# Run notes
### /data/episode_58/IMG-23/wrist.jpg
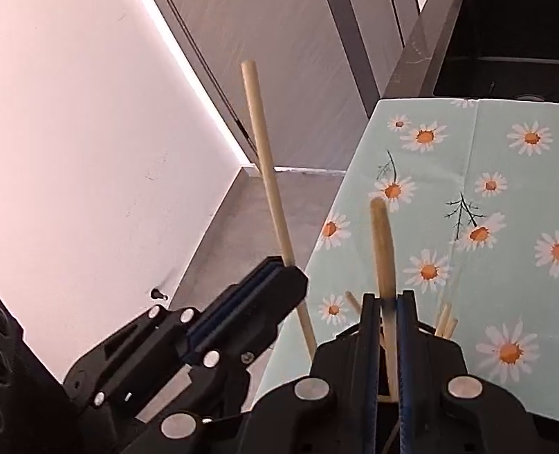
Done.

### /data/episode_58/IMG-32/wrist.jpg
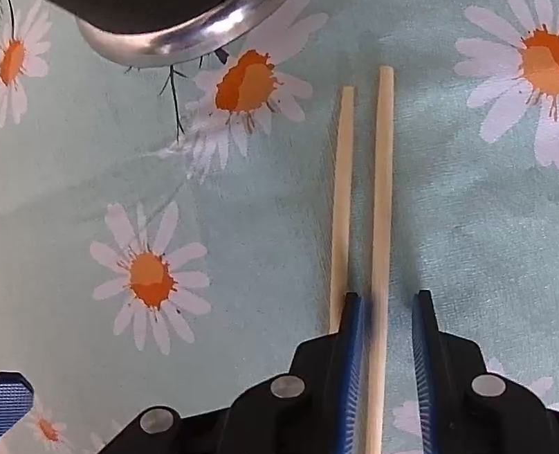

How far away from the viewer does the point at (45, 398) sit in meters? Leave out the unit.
0.18
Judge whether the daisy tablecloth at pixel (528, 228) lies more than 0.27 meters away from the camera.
no
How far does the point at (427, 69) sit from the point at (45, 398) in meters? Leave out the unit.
0.22
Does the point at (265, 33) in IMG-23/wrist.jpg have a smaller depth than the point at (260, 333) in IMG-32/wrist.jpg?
no
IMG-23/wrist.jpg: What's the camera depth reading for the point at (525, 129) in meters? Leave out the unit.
0.51
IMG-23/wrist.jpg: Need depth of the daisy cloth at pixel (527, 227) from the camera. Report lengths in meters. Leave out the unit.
0.43
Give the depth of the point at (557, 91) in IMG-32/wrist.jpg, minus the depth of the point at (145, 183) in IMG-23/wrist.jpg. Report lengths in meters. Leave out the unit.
-1.47
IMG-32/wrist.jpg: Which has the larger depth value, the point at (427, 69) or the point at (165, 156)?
point at (165, 156)
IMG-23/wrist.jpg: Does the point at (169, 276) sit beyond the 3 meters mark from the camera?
no
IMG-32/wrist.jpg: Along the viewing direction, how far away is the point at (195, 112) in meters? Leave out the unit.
0.14
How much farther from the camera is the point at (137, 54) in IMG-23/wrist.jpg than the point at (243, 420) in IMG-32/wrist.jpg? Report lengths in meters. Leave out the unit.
1.34
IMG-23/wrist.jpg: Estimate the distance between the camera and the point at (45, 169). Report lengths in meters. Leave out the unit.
1.23
